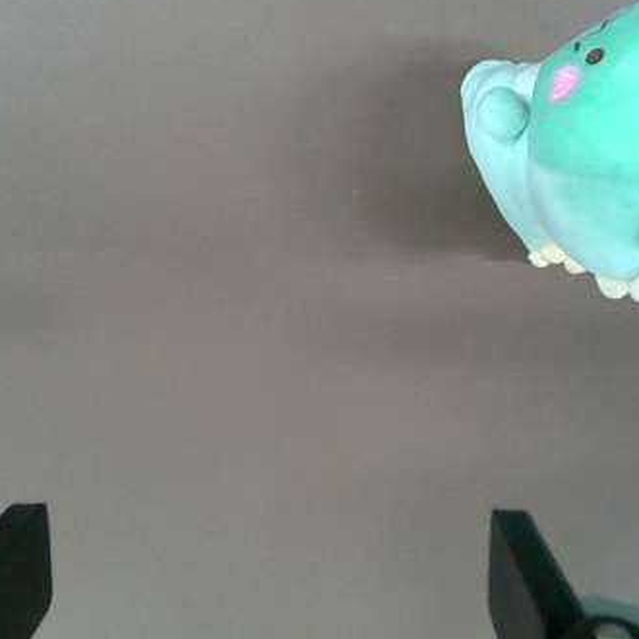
Give the distance from the end effector fingertips to the green plush toy at column 632, row 144. ~22.2 centimeters
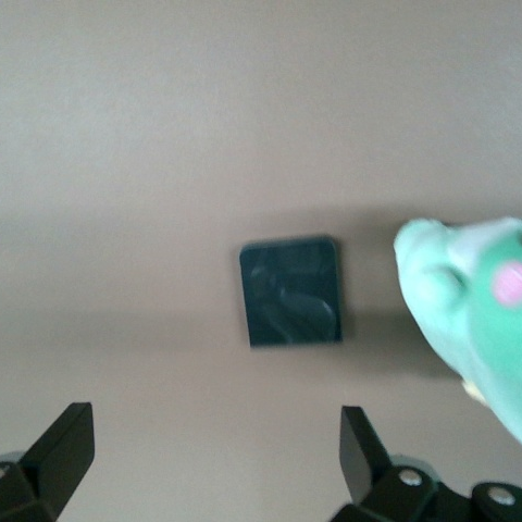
Give the distance from the end effector fingertips to the plush at column 519, row 338. ~12.0 centimeters
